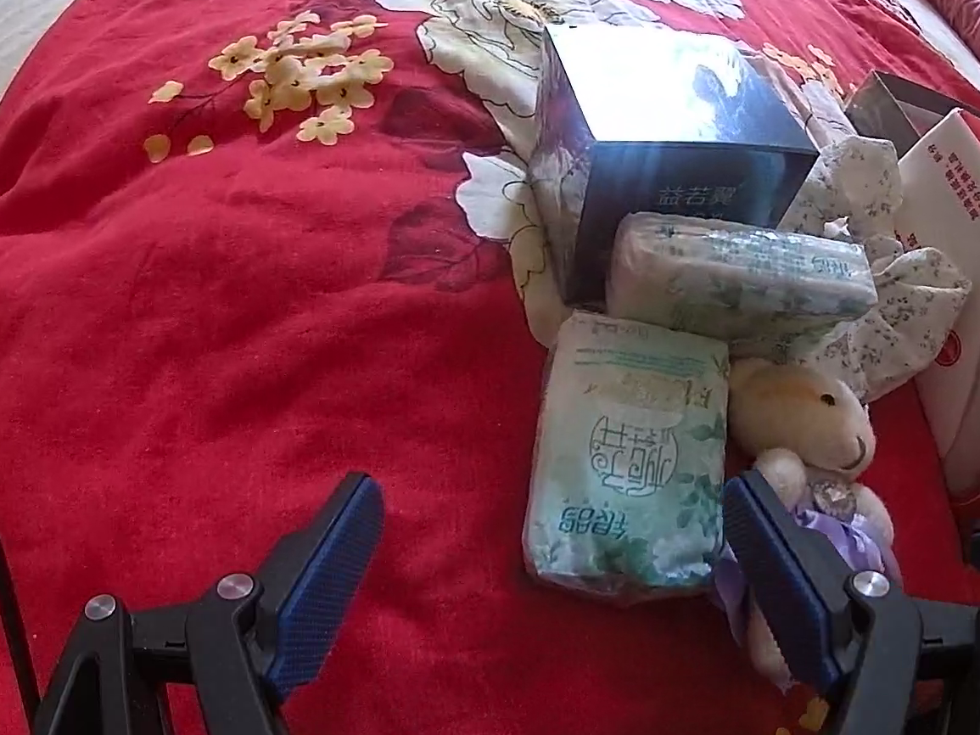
width across the green tissue pack	2.1 inches
sensor-to-green tissue pack distance	5.2 inches
